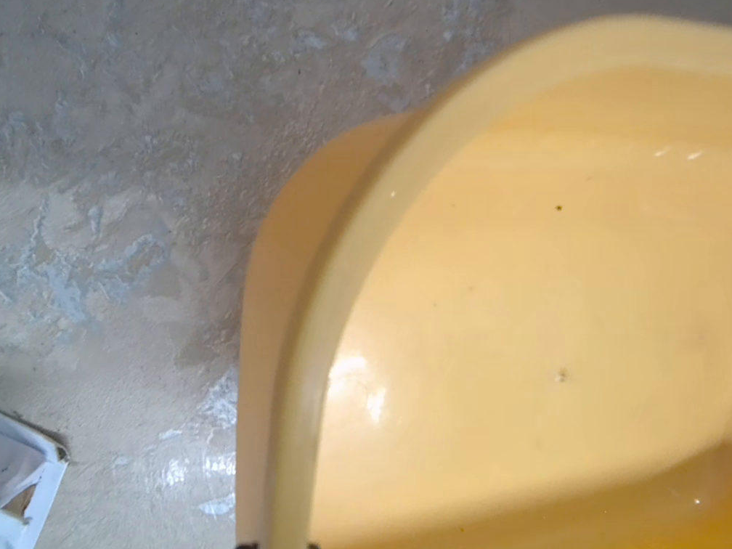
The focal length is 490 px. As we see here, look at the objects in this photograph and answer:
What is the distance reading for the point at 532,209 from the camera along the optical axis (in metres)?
0.149

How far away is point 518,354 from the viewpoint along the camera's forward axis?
6.29 inches

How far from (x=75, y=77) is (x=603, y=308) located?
189 mm

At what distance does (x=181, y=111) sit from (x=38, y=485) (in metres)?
0.147

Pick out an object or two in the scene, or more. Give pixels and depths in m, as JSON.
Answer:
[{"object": "storage box", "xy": [588, 322], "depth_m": 0.169}]

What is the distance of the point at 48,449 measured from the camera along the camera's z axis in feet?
0.559

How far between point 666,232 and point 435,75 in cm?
8.9

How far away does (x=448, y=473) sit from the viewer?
0.523 feet

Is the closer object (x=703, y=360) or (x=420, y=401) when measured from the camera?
(x=420, y=401)

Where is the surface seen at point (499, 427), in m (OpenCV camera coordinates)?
(0.041, 0.046, 0.164)

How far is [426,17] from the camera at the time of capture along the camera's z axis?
18.0 cm

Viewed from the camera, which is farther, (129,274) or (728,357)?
(728,357)

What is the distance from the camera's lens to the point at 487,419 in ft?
0.529

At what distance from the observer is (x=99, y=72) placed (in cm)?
15.8

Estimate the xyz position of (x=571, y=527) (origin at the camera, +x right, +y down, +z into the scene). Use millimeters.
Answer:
(71, 84, 184)

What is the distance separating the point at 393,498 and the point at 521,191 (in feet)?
0.305

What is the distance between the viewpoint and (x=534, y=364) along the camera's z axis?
16.4 centimetres
